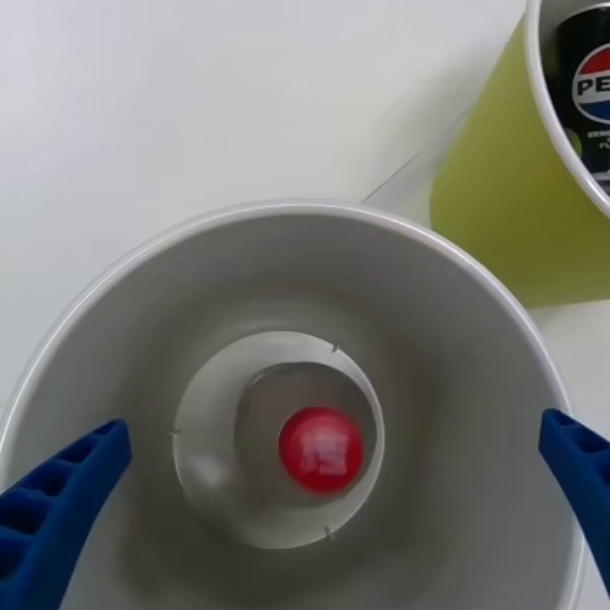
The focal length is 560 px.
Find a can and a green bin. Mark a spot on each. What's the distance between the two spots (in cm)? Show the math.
Can: pixel (602, 92), depth: about 32.7 cm
Green bin: pixel (495, 199), depth: about 31.7 cm
Gap across the image: about 9.2 cm
Depth gap = 32.7 - 31.7 = 1.0 cm
Total distance = sqrt(gap across the image^2 + depth gap^2) = sqrt(9.2^2 + 1.0^2) = 9.3 cm
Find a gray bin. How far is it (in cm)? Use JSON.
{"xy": [472, 313], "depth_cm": 23.6}
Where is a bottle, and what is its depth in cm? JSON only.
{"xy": [320, 449], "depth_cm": 29.9}
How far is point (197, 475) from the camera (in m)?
0.36
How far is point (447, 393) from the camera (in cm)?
29.7
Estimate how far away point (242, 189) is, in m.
0.43
